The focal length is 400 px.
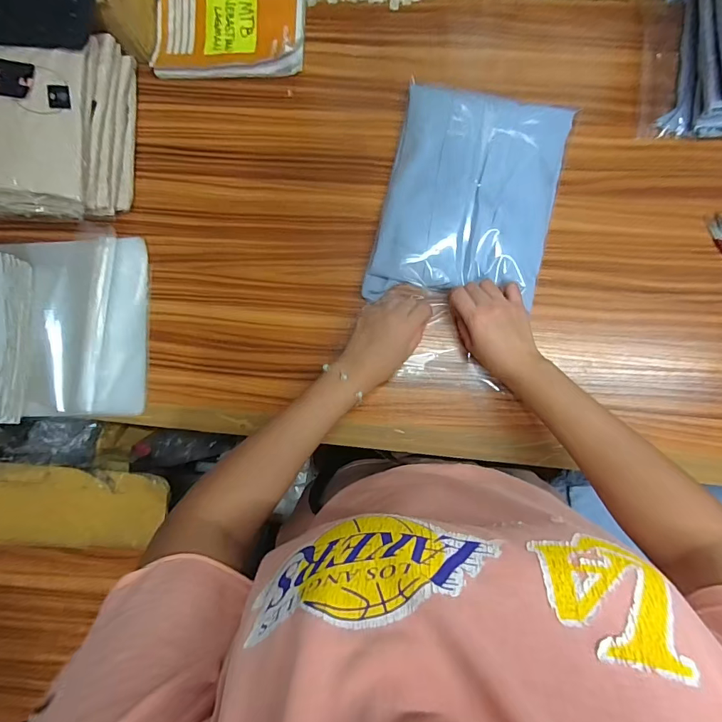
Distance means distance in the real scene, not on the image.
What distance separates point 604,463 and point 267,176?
52.1 cm

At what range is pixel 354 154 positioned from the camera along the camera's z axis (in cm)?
53.5

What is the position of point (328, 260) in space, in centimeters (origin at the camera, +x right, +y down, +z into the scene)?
(-4.2, -13.2, 52.4)

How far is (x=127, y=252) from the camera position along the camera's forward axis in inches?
21.40

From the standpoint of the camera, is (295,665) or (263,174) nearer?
(295,665)

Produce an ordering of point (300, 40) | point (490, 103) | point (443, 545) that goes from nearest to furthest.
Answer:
point (443, 545)
point (490, 103)
point (300, 40)

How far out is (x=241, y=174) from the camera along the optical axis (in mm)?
544

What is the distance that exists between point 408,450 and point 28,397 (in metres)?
0.51

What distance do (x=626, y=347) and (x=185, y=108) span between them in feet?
2.17

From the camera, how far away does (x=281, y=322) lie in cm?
52.3

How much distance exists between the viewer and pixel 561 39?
0.51m

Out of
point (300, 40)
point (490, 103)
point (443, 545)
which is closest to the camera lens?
point (443, 545)

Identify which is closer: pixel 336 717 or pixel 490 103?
pixel 336 717

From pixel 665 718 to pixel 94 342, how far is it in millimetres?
599

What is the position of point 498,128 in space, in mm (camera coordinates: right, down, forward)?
(167, -283, 479)

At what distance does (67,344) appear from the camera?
19.65 inches

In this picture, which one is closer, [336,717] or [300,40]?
[336,717]

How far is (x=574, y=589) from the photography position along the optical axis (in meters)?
0.19

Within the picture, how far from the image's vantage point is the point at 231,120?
544mm

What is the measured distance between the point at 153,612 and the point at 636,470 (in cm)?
37.8

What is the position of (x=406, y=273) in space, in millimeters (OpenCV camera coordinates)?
(56, -109, 491)

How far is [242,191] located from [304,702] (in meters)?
0.55

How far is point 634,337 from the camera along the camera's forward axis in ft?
1.61
